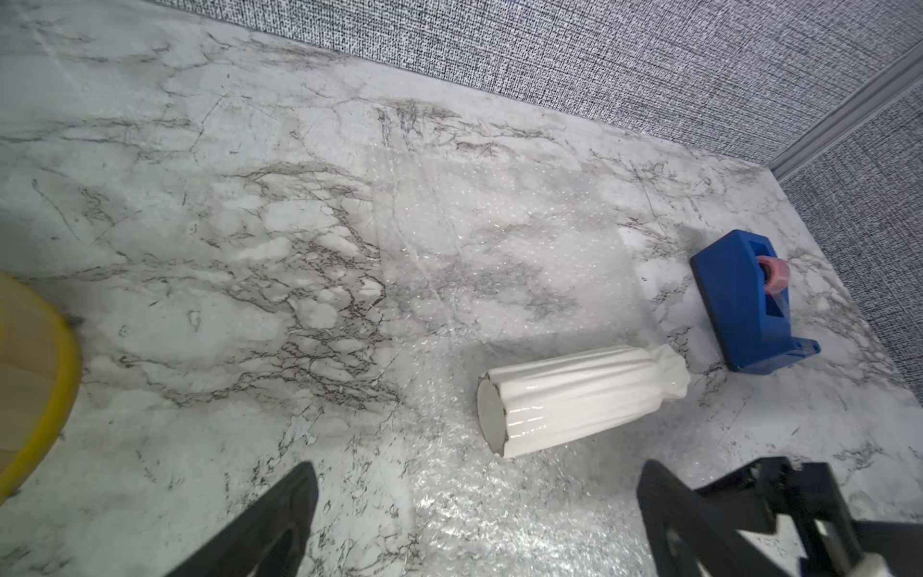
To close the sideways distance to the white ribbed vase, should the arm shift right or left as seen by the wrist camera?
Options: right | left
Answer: right
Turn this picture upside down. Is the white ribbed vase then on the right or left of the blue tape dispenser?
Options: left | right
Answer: right
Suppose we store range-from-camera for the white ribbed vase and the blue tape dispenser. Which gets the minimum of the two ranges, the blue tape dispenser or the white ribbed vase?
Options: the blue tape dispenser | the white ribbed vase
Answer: the white ribbed vase
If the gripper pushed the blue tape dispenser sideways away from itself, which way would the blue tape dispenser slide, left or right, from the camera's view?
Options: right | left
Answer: right
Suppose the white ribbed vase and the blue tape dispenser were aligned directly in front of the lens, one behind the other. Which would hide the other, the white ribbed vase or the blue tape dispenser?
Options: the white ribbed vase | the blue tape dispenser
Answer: the white ribbed vase
